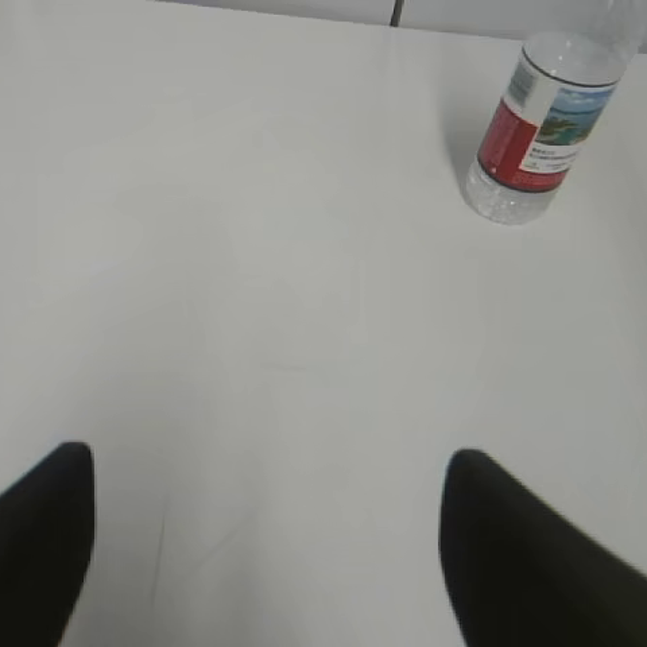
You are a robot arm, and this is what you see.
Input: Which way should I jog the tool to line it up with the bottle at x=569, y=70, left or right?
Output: Right, I think.
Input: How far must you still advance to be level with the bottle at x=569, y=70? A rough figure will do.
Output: 32 cm more.
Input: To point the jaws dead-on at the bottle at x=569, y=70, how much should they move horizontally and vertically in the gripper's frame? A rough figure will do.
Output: Go 18 cm to the right and 6 cm up.
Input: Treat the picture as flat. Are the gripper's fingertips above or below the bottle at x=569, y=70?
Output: In the picture, the gripper's fingertips are below the bottle at x=569, y=70.
